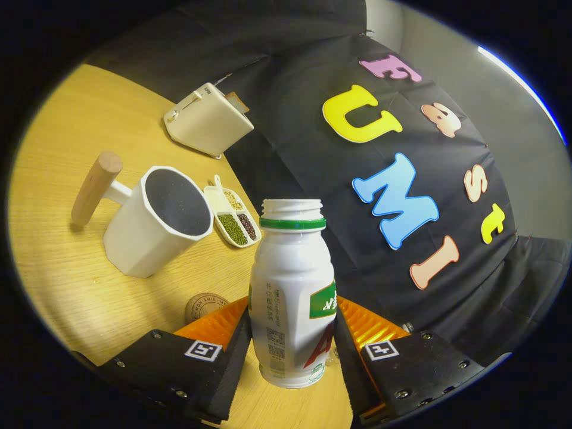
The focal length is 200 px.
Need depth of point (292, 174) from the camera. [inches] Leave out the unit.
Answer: 28
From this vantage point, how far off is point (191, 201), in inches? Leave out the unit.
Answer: 6
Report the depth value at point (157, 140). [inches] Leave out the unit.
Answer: 13
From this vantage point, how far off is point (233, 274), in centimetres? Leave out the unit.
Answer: 26
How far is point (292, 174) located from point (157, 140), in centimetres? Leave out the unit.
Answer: 50
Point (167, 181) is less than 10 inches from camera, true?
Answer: yes
